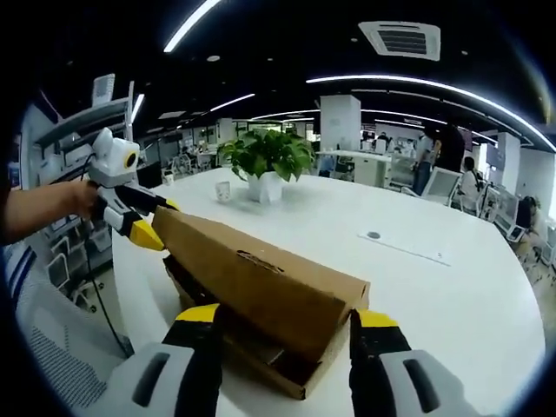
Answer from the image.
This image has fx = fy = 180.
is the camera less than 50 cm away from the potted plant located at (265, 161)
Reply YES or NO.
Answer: NO.
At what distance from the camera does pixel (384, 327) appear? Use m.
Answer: I'd say 0.072 m.
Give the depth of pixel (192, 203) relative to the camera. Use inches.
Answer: Pixel (192, 203) sits about 30.9 in away.
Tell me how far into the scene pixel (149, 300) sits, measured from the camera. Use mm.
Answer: About 274 mm.
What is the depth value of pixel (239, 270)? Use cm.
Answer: Maybe 11.7 cm.
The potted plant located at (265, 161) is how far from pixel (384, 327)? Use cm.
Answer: Just about 61.0 cm.
